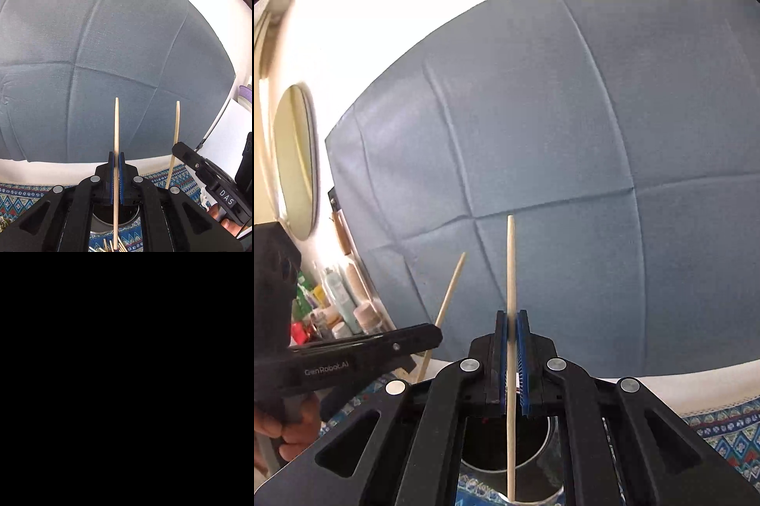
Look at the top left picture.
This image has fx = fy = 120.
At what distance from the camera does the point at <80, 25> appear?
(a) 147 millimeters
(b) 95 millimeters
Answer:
a
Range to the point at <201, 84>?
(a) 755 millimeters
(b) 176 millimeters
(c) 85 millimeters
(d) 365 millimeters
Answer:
d
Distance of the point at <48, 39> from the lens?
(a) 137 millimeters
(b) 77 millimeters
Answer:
a
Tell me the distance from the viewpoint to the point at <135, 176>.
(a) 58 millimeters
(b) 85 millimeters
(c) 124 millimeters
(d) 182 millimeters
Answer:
b
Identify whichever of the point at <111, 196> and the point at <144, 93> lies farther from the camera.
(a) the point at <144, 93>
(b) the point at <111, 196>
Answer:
a
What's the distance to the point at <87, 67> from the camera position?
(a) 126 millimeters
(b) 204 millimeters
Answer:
b
